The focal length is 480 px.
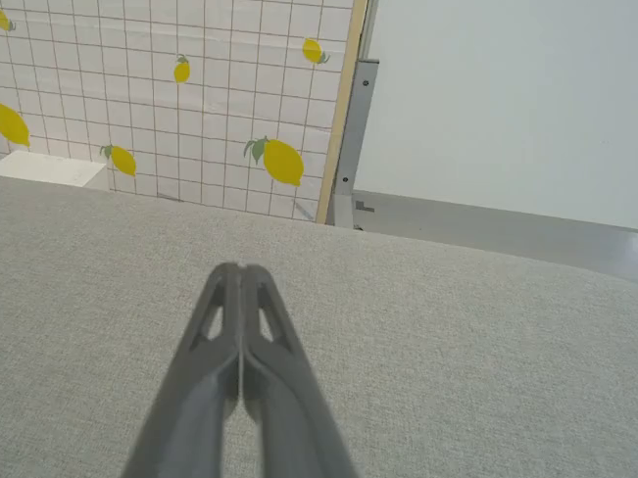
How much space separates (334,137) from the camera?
91.3 centimetres

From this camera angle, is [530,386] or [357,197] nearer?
[530,386]

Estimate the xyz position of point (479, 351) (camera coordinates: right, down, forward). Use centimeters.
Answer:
(10.3, 7.3, 34.2)

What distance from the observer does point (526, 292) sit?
16.30 inches

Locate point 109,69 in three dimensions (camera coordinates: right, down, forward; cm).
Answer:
(-39.2, -32.3, 85.7)

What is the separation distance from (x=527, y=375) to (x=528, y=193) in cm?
89.7

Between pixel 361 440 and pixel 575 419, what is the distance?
12.9 cm

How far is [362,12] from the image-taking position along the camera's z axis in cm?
79.8

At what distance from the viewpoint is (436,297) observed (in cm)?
38.9

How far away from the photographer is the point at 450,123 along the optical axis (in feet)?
3.50

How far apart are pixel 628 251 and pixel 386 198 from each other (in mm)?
552

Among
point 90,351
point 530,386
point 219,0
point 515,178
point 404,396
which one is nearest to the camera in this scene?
point 90,351

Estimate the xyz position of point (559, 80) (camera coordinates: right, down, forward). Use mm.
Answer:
(451, -303, 1014)

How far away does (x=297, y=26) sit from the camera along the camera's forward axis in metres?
0.81

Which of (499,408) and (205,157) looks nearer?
(499,408)

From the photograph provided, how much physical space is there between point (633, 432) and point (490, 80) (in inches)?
33.12

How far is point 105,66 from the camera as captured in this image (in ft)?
2.81

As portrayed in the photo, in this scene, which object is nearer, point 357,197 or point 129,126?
point 129,126

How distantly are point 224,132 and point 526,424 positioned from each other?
0.75 meters

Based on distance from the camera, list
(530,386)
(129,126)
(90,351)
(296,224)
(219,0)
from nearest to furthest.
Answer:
(90,351), (530,386), (296,224), (219,0), (129,126)

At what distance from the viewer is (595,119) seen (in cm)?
105.2

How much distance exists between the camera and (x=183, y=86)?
87.1 centimetres

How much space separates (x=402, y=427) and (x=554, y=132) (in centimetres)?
95.2
